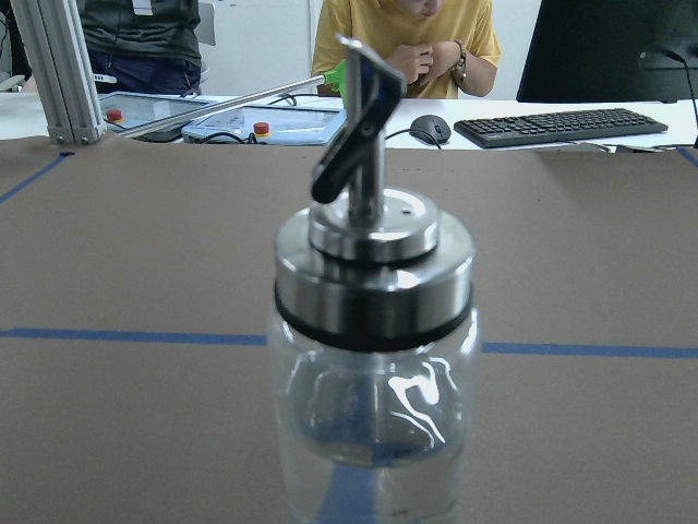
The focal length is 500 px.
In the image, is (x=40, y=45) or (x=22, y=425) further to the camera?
(x=40, y=45)

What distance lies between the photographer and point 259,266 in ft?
1.393

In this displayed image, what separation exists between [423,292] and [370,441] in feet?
0.141

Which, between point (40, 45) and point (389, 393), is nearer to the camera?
point (389, 393)

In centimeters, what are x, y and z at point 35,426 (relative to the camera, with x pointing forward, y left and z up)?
(28.1, 17.6, -9.3)

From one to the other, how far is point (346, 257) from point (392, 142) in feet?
3.043

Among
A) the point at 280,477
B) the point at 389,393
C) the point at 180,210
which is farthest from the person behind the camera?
the point at 180,210

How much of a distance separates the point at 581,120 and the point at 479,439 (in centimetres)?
100.7

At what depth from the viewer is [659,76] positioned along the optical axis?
0.763 metres

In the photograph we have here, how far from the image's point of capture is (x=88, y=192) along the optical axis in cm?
55.0

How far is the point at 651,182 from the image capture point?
58.8 cm

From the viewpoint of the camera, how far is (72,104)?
0.638 meters

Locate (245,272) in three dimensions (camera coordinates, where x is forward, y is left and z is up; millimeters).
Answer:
(418, 87, -10)

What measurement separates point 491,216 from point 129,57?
147.6 cm

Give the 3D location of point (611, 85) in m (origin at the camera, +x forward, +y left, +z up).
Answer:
(0.760, -0.394, 0.264)

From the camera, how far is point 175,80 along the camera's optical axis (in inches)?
65.00

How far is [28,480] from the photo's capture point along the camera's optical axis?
0.826ft

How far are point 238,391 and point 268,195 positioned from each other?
0.286 meters

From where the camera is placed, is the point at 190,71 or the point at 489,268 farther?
the point at 190,71

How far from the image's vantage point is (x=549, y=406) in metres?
0.297

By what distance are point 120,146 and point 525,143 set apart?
0.734m

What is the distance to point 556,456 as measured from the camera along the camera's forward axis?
0.268 meters

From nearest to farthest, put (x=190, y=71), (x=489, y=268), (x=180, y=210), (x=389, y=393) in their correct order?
(x=389, y=393) → (x=489, y=268) → (x=180, y=210) → (x=190, y=71)
